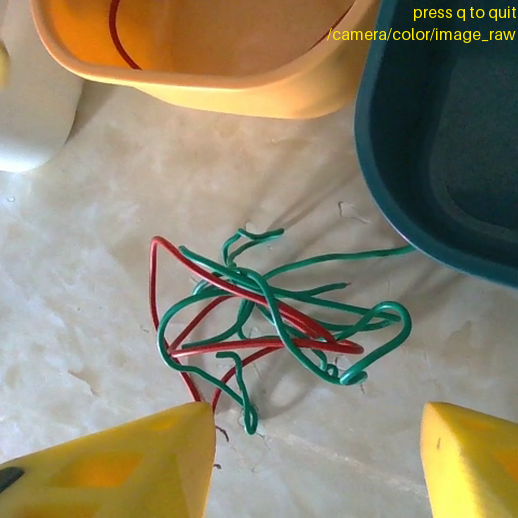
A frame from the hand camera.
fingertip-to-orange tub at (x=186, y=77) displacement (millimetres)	48 left, then 67 up, then 103 forward
